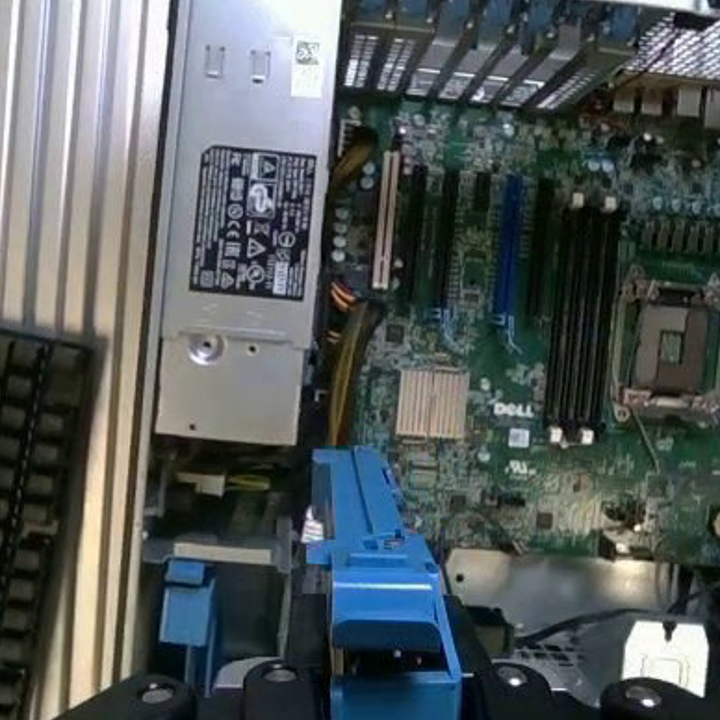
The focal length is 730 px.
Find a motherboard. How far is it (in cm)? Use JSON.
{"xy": [578, 390], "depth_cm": 48.0}
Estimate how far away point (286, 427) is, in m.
0.326
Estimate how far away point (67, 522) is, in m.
0.488
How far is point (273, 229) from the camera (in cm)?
32.3
